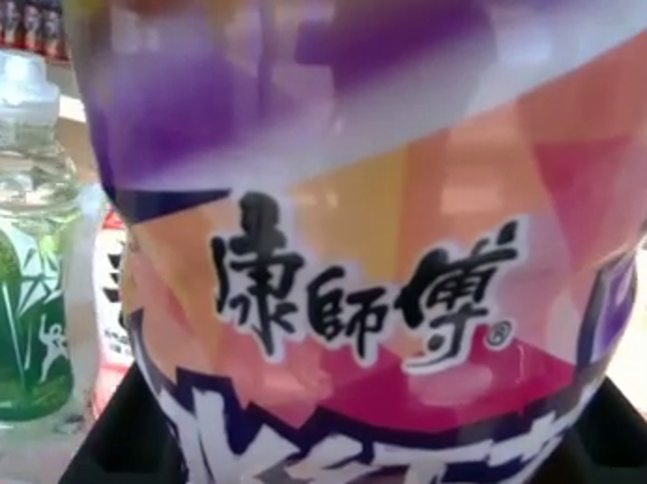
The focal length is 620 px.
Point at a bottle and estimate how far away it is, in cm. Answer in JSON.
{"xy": [17, 204], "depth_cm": 32.0}
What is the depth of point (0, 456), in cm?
36.5
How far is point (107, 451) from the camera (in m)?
0.09
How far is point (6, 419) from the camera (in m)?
0.38
